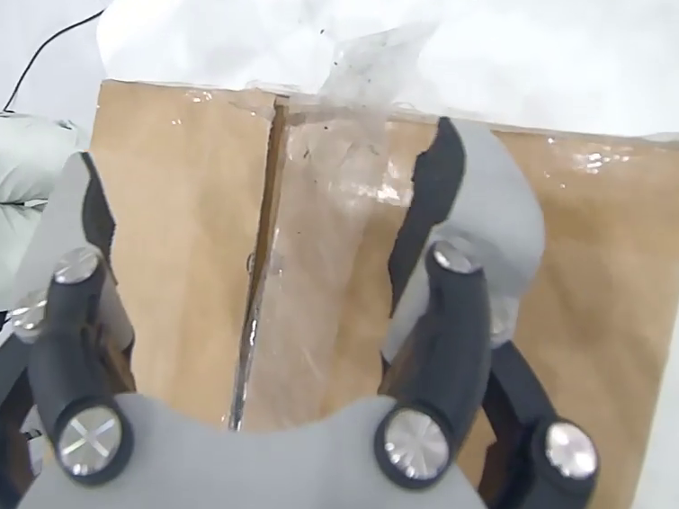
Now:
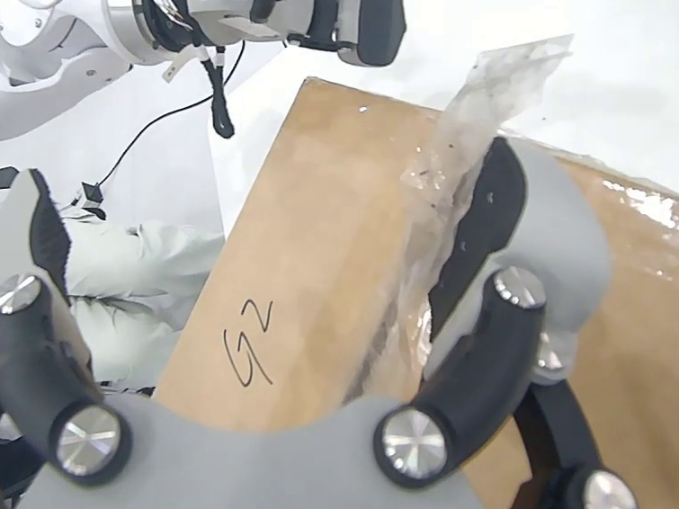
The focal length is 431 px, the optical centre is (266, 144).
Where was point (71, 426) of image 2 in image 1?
on the gripper
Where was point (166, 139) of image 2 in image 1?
[66, 60]
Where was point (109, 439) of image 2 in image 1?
on the gripper
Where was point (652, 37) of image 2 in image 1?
out of view
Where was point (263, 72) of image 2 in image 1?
out of view
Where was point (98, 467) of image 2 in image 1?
on the gripper
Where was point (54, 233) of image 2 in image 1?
on the gripper
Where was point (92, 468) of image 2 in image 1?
on the gripper
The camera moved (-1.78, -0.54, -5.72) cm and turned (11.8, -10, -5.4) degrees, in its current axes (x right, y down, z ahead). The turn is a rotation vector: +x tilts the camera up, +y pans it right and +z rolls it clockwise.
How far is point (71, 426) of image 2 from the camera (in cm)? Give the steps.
Same point in image 1: it moves with the camera, so can't triangulate
Depth ≈ 5.8 cm
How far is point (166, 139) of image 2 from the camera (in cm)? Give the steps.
Same point in image 1: (66, 60)
Lens distortion: small
Corrected for the turn = (66, 60) rotated by (-11.8, 10, 5.4) degrees = (159, 139)
Shift in x = 159 - 166 = -7 px, too small to triangulate
Depth ≈ 169.0 cm
